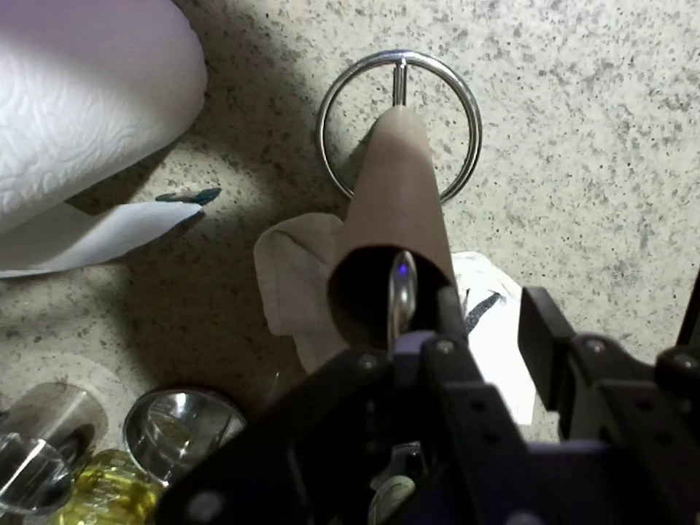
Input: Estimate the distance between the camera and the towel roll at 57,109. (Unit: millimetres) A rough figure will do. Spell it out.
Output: Two hundred thirty-nine millimetres
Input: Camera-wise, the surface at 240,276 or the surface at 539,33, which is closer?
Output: The surface at 539,33
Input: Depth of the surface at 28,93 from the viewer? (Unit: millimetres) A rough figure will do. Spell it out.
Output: Two hundred twenty-one millimetres
